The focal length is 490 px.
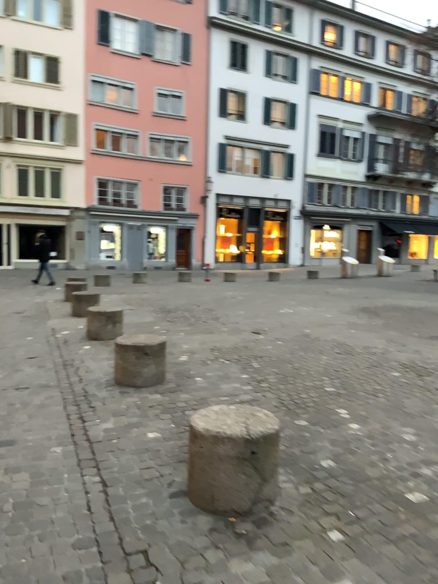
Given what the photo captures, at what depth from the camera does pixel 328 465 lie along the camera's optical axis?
291cm

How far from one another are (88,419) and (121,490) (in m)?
1.04

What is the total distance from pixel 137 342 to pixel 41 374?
3.00ft

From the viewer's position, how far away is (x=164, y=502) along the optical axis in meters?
2.47

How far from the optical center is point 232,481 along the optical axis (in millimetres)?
2355

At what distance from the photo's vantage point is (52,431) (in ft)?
10.8

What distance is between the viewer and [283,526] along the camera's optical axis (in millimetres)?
2277

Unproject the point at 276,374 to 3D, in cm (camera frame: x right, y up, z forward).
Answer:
(56, -85, 469)

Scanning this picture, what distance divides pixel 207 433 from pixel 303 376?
2393 mm

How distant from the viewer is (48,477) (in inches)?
106

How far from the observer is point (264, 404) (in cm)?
399

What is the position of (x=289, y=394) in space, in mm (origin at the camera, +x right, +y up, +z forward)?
(615, -936, 4180)

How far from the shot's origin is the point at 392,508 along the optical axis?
247 cm

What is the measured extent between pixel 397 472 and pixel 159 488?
4.53ft

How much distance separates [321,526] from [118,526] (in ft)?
3.13

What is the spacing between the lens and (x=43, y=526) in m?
2.23

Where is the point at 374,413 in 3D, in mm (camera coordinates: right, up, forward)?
(1219, -994, 3805)
